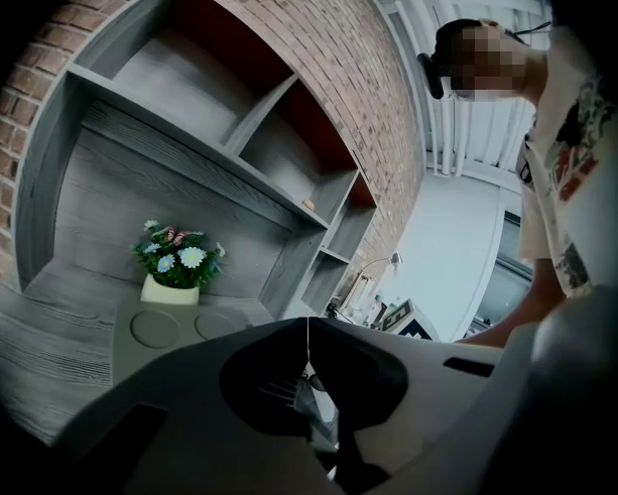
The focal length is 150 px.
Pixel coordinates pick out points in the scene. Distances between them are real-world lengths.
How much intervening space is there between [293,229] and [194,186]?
1.026 feet

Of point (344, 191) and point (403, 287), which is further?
point (403, 287)

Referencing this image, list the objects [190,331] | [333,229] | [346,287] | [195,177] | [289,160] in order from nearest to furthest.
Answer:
[190,331]
[195,177]
[289,160]
[333,229]
[346,287]

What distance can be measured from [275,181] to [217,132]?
196 millimetres

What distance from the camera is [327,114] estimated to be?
0.896 feet

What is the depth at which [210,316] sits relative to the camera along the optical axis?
0.261 metres

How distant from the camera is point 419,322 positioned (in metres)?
0.154

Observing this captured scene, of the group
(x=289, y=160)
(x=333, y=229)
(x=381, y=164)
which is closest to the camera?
(x=289, y=160)

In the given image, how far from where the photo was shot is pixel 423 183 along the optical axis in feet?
5.638

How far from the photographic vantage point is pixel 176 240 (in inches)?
8.75

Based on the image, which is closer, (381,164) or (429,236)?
(381,164)

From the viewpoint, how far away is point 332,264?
0.678m

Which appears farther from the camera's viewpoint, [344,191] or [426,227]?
[426,227]

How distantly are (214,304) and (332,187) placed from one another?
0.495 m

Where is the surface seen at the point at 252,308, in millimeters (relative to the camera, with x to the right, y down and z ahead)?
(-179, 196, 449)

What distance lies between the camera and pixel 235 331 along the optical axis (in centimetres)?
26.2

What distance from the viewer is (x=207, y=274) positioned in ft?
0.926

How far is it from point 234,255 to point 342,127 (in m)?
0.607

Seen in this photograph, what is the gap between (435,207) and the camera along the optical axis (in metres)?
1.579

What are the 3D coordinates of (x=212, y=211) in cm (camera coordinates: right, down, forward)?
(-23.0, -8.6, 32.1)

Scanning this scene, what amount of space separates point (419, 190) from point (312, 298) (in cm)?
208.7

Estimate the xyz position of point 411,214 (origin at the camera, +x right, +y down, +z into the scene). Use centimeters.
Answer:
(133.6, -43.1, 174.3)

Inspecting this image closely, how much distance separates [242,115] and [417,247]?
6.575ft
